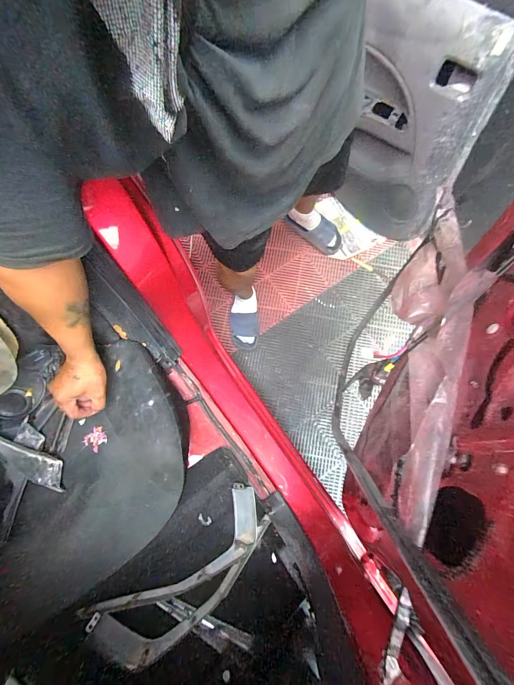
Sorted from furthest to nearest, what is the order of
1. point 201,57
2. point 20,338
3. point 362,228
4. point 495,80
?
point 362,228 > point 495,80 > point 20,338 > point 201,57

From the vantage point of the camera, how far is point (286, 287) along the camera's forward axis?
1290 mm

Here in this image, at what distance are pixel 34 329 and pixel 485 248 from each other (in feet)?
3.128

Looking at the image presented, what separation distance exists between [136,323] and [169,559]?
0.673m

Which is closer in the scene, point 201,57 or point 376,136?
point 201,57

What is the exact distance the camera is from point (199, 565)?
84.5cm

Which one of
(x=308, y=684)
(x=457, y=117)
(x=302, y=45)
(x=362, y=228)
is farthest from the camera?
(x=362, y=228)

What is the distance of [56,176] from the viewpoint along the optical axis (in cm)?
26.3

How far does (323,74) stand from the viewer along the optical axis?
301 mm

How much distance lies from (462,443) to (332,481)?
2.800 ft

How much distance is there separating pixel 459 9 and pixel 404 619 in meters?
1.309

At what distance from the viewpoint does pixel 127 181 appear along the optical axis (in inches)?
22.62

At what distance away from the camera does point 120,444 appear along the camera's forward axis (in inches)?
23.84

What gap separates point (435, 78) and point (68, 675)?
1808mm

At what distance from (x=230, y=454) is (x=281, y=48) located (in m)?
0.799

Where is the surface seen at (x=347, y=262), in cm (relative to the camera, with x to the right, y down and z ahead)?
(40.7, -35.9, 132.1)

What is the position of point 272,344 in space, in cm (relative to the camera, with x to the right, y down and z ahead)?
(6.5, 0.9, 124.5)

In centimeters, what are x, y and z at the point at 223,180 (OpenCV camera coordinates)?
(-4.5, -21.5, 39.2)

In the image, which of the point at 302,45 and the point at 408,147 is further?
the point at 408,147

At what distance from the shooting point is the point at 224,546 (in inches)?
34.29

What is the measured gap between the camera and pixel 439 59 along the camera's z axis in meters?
0.820

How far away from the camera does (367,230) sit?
52.52 inches

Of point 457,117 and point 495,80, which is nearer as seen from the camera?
point 495,80
